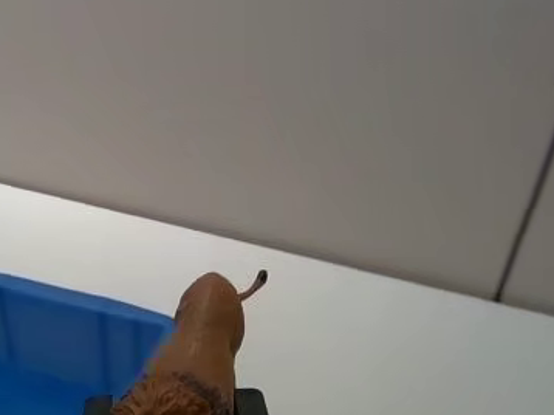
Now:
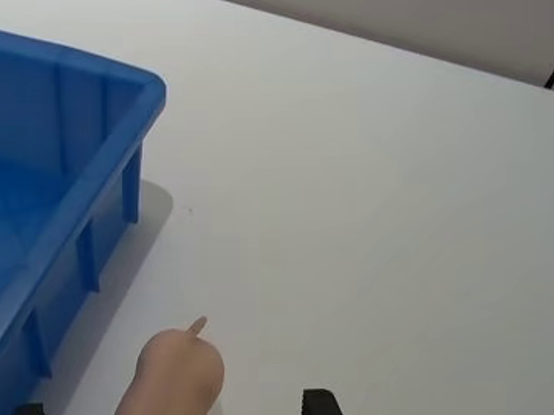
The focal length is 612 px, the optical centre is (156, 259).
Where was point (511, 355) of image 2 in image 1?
out of view
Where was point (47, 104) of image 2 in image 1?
[94, 339]
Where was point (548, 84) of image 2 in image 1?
[496, 297]
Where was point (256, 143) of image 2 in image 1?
[257, 358]
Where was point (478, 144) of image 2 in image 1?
[439, 353]
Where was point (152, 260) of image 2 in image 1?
out of view
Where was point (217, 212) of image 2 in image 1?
out of view
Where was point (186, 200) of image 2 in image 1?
hidden
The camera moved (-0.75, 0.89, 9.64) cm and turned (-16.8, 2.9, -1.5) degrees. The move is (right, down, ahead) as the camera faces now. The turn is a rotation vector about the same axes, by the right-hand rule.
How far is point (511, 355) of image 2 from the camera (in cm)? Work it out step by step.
In image 1: out of view, so can't triangulate
Depth by eye ≈ 26.8 cm
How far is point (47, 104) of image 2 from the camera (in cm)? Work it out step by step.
In image 1: (94, 339)
Lens distortion: small
With the camera's turn undone = (94, 339) rotated by (16.8, -2.9, 1.5) degrees = (62, 156)
Disparity in y = 156 - 104 = 52 px
Pixels from centre = 156 - 259 = -103 px
Depth = (focal length * move down - pixels from centre * move ahead) / disparity = (612 * 0.89 - (-103) * 9.64) / 52 = (544.68 - (-992.92)) / 52 = 1537.6 / 52 = 29.6 cm
